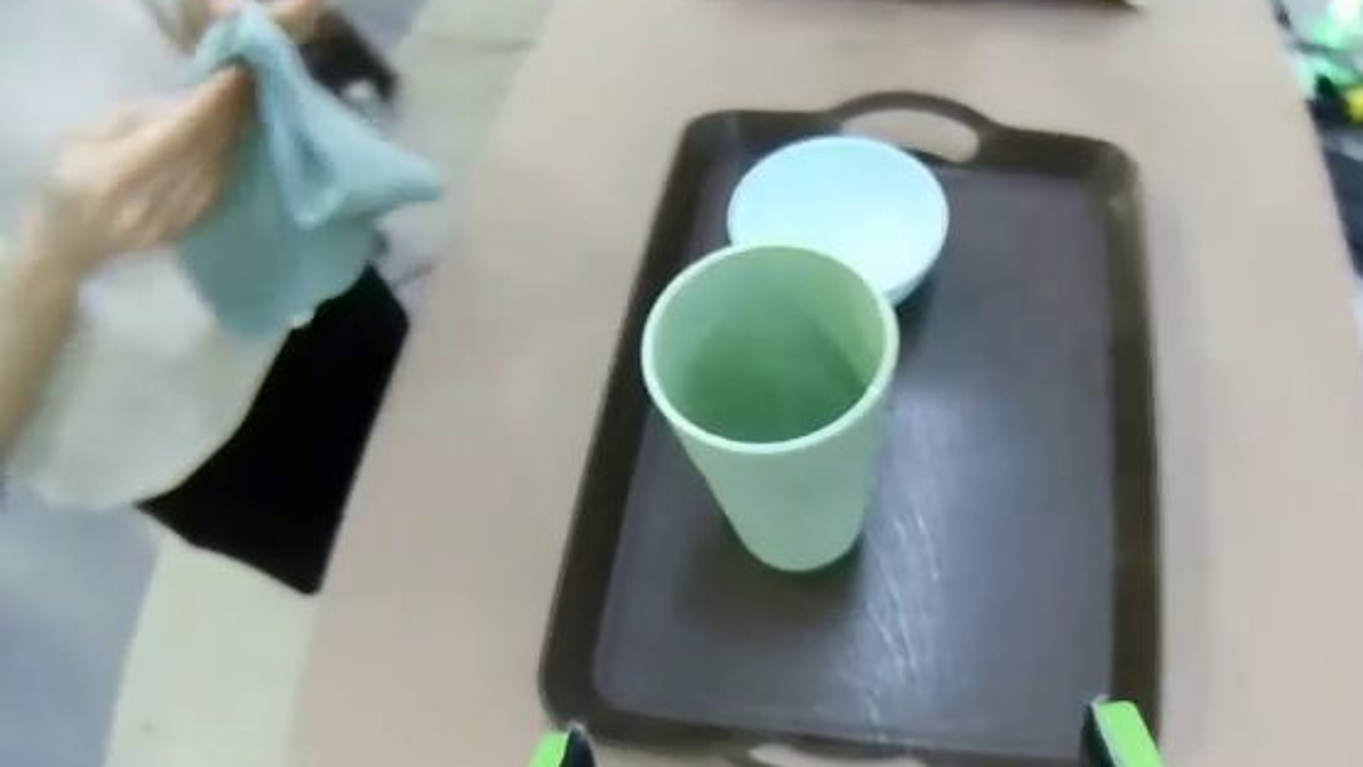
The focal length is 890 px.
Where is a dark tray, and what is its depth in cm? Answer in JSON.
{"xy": [1006, 586], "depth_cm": 41.9}
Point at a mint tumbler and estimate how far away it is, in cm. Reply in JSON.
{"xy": [768, 400], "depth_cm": 39.3}
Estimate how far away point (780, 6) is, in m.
0.624
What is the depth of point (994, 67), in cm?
58.1
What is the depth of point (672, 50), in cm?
60.9
